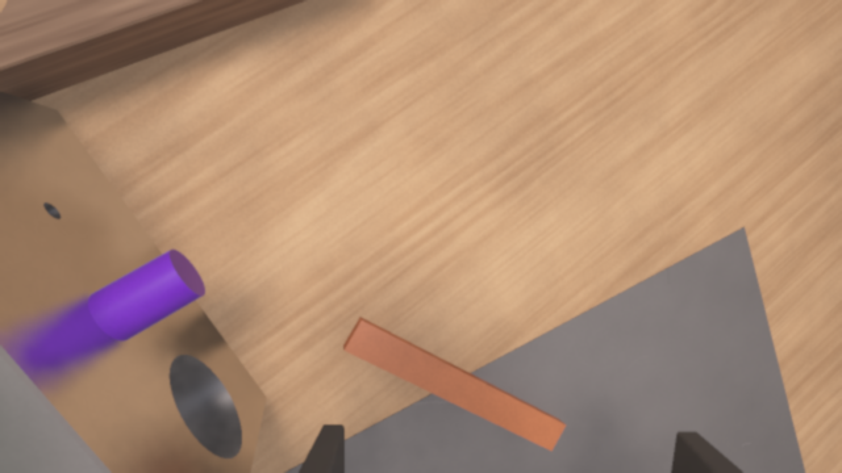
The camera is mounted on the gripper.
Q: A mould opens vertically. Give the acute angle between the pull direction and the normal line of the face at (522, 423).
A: 0°
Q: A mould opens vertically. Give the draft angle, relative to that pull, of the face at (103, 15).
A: 90°
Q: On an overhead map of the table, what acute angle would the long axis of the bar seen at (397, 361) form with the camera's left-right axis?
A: 31°
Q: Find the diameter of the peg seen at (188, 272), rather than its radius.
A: 0.5 inches
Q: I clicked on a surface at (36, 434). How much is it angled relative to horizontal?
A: 0°
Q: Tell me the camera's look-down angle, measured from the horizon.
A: 74°
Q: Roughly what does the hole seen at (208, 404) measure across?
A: 1.1 inches
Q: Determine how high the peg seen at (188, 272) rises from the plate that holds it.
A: 0.7 inches
